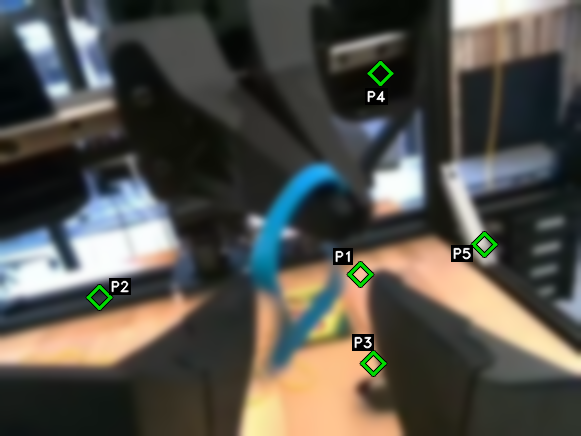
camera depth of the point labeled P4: 18 centimeters
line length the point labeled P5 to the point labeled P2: 56 centimeters
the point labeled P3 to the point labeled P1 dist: 17 centimeters
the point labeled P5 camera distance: 54 centimeters
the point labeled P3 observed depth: 40 centimeters
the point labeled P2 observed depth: 59 centimeters
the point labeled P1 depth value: 56 centimeters
